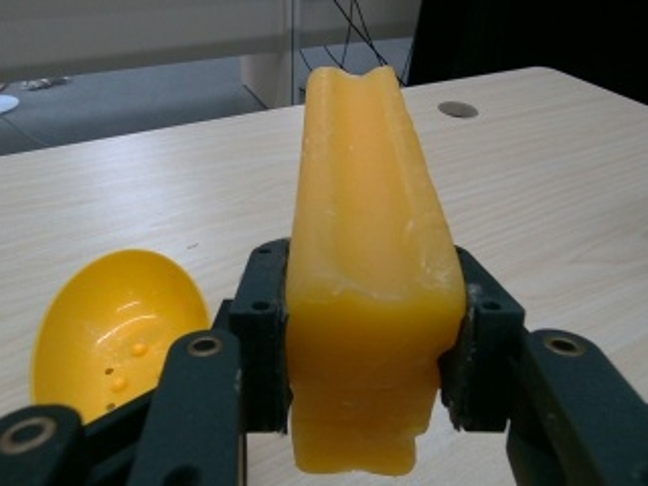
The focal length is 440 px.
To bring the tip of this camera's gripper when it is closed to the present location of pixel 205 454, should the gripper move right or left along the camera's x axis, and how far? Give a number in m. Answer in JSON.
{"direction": "left", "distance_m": 0.022}

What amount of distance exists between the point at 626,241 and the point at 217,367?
40.1 centimetres

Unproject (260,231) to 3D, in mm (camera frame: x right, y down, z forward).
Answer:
(-51, -9, 348)

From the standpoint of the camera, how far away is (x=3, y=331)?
0.264 m

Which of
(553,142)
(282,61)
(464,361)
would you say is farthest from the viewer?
(282,61)

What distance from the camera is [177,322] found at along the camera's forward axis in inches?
9.18

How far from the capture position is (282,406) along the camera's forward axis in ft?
0.257

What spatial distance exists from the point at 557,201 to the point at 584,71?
0.944m

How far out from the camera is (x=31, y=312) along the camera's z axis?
276mm

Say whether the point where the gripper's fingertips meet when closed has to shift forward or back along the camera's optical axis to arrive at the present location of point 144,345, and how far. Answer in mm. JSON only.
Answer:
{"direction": "forward", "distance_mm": 113}

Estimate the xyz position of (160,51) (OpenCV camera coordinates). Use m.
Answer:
(-0.579, -0.679, 1.545)

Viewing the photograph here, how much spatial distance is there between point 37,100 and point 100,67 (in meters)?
0.834

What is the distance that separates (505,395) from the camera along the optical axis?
3.02 inches

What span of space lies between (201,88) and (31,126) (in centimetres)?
82.4

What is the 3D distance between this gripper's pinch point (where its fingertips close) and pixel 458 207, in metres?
0.299

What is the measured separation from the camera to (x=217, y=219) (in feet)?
1.173

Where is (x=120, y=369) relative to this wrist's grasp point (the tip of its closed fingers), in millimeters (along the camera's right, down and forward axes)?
(-109, 55, 102)

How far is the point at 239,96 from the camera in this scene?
89.11 inches

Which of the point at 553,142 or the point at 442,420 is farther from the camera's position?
the point at 553,142

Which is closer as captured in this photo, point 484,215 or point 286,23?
point 484,215

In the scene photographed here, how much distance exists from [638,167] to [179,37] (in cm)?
151.5

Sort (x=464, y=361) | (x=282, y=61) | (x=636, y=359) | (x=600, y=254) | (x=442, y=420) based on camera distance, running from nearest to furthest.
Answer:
(x=464, y=361) < (x=442, y=420) < (x=636, y=359) < (x=600, y=254) < (x=282, y=61)

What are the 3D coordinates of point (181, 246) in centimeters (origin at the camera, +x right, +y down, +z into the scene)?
(-10.8, 0.2, 33.1)

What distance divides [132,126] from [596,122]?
73.75 inches

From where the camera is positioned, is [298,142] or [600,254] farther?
[298,142]

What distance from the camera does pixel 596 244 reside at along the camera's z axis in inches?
14.16

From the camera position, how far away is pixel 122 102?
2132 mm
